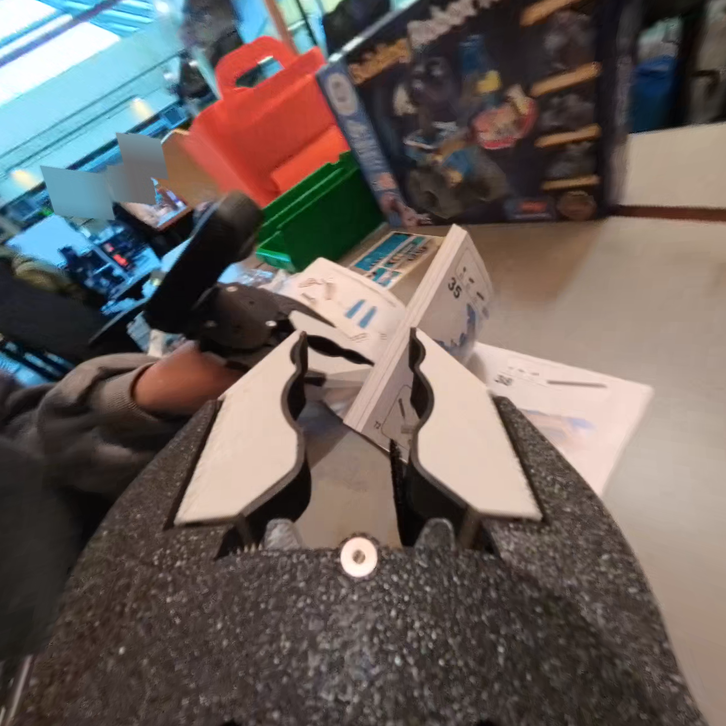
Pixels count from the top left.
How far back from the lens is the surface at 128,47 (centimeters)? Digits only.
460.8
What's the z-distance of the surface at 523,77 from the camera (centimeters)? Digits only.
26.0
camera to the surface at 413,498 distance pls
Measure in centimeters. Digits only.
7.6
